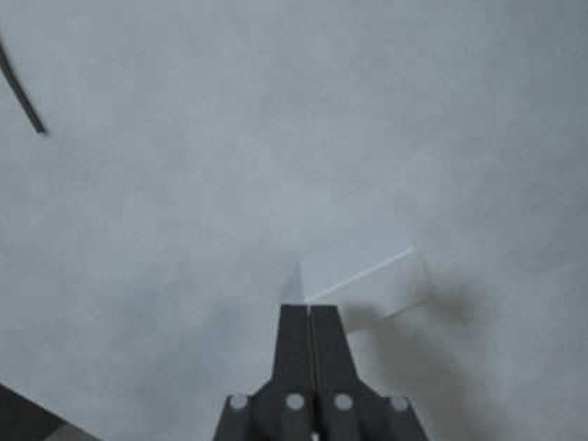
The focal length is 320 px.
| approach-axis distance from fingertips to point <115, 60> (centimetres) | 13.3 |
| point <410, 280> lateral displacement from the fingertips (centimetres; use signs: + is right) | 7.3 |
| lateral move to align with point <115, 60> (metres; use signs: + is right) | -0.119 |
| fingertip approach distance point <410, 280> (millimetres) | 74 |
